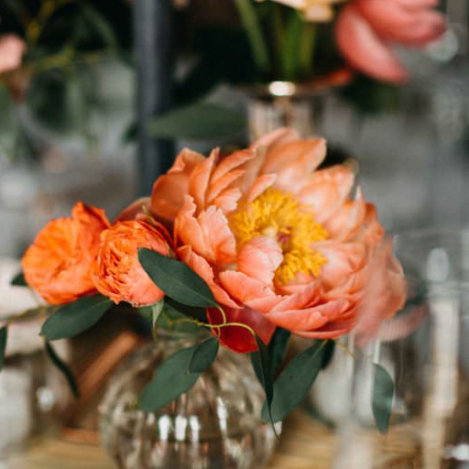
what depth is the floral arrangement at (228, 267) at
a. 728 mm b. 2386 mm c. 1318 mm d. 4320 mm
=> a. 728 mm
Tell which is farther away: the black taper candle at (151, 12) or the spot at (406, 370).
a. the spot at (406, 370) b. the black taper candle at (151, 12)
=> b. the black taper candle at (151, 12)
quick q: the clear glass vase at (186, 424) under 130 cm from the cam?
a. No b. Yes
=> b. Yes
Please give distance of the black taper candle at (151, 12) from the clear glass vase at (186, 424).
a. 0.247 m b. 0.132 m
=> a. 0.247 m
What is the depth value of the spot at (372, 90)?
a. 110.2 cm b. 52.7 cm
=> a. 110.2 cm
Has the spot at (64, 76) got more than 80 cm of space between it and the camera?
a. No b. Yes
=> b. Yes
